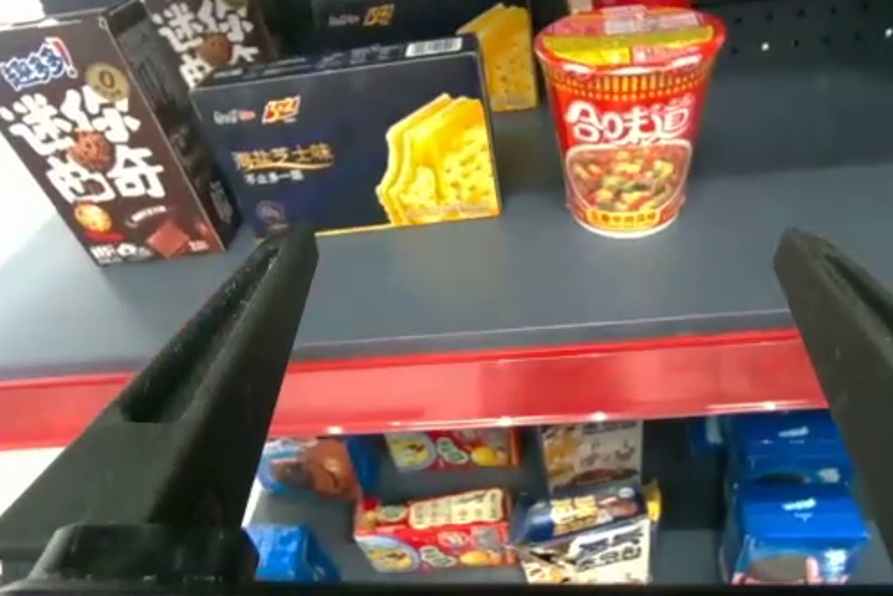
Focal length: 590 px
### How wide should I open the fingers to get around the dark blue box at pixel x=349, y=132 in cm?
10

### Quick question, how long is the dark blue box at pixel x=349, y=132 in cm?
16

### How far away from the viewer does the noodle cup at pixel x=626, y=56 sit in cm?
27

